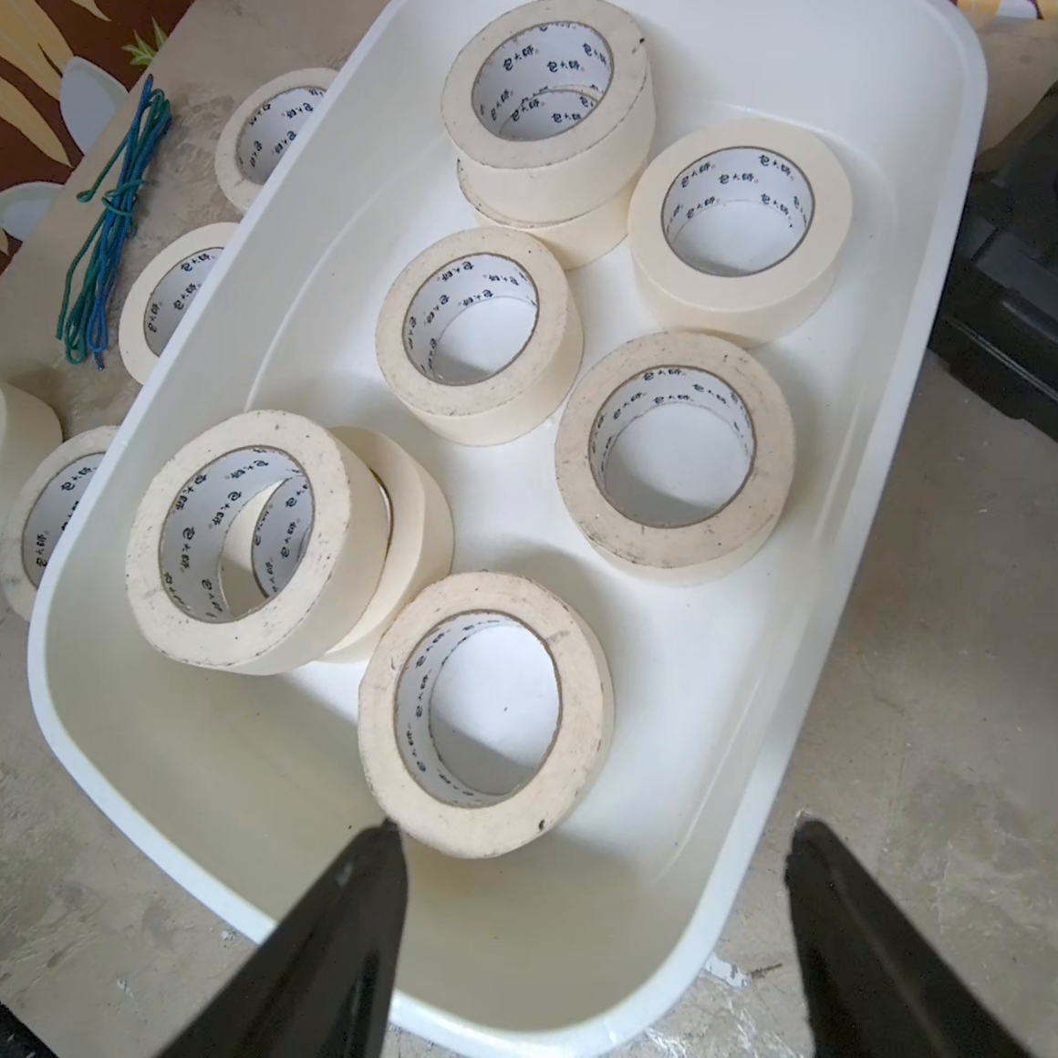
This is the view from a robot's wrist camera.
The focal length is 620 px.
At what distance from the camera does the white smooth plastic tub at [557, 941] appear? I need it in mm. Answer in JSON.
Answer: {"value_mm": 241}
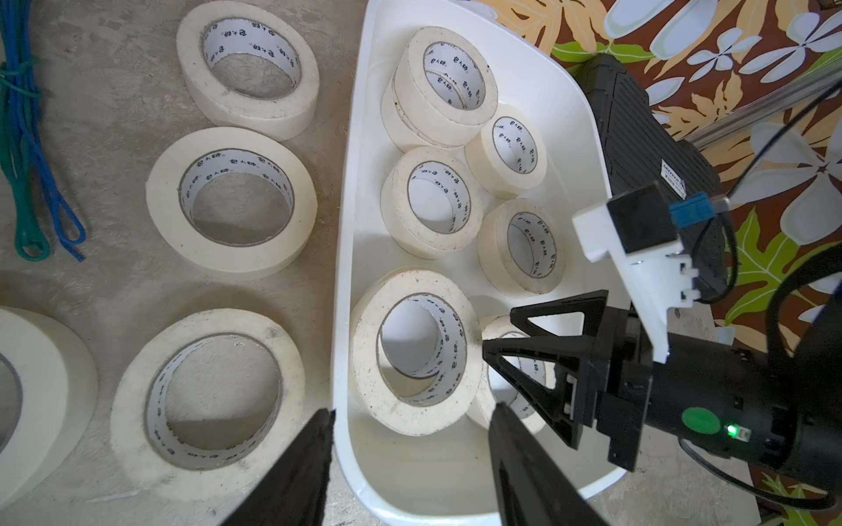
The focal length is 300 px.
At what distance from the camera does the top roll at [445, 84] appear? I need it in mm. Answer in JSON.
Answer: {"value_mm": 371}
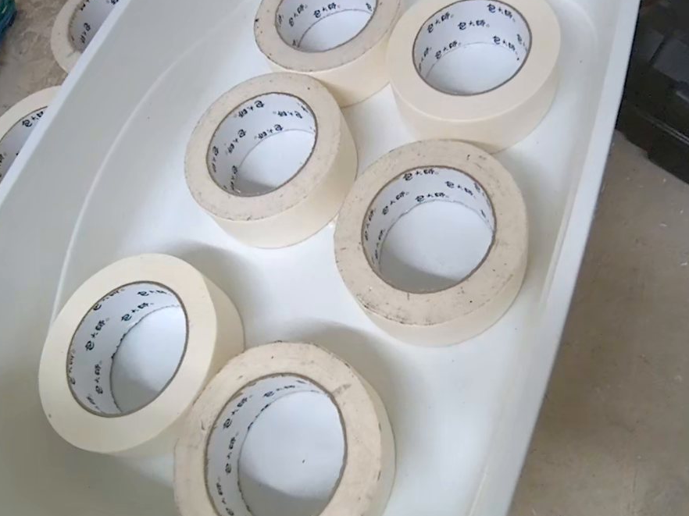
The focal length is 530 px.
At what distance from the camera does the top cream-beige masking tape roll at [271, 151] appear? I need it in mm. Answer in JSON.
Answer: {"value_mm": 402}
